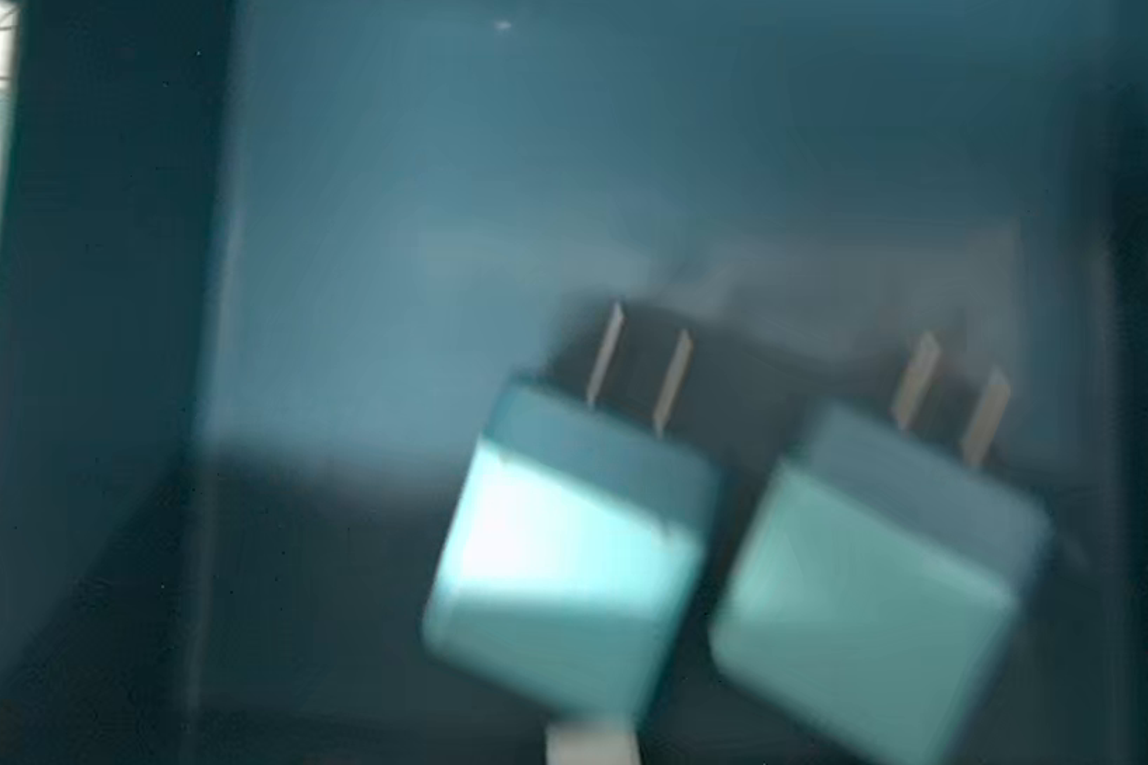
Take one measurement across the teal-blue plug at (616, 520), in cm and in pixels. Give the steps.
True span ≈ 4.1 cm
Edge pixels: (471, 464), (704, 555)
Span in the image = sqrt((704 - 471)^2 + (555 - 464)^2) = 250 px
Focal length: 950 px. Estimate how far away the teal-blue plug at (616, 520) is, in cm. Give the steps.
Depth = focal length * true span / span in the image = 950 * 4.1 / 250 = 15.6 cm
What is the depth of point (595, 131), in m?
0.187
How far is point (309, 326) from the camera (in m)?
0.190
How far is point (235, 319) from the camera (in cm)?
19.0
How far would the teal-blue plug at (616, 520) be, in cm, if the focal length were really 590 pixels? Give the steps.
Depth = focal length * true span / span in the image = 590 * 4.1 / 250 = 9.7 cm
